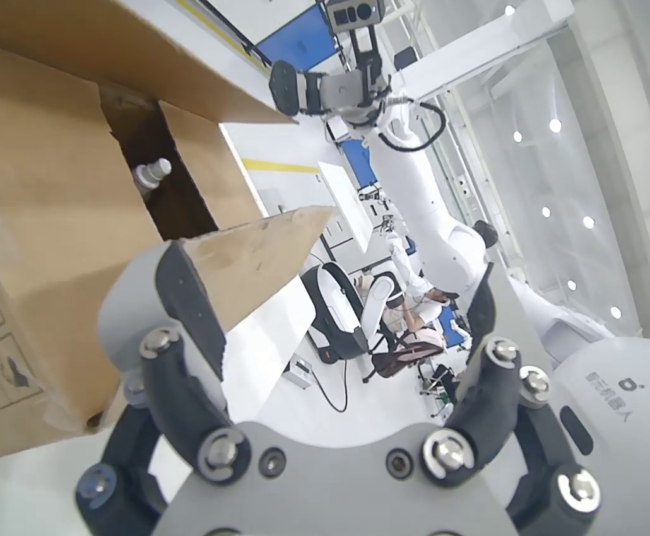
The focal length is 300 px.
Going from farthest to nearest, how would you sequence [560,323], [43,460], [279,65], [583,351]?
[560,323] > [583,351] > [279,65] > [43,460]

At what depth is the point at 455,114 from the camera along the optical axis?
19.862 ft

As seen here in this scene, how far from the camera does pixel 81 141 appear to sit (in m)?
0.200

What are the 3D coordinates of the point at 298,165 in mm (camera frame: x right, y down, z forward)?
(-345, -1340, 3876)

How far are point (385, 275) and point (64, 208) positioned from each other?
2.061 metres

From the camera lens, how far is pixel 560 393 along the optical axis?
38.6cm

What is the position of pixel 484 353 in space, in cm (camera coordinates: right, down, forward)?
(4.3, 2.3, 8.0)

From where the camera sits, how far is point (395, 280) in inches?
84.04

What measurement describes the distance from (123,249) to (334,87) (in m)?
0.289

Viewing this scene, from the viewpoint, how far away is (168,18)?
212.5 centimetres

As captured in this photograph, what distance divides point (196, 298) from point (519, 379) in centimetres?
9.8

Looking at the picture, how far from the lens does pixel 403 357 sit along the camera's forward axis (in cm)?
281.8

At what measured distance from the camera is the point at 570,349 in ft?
1.571

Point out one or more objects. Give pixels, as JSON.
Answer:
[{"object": "small white-capped bottle", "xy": [153, 171]}]

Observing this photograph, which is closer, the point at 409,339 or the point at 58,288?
the point at 58,288

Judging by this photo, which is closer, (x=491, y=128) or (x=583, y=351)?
(x=583, y=351)

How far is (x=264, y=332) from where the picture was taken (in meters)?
0.610

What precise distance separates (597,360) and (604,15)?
5.741 meters
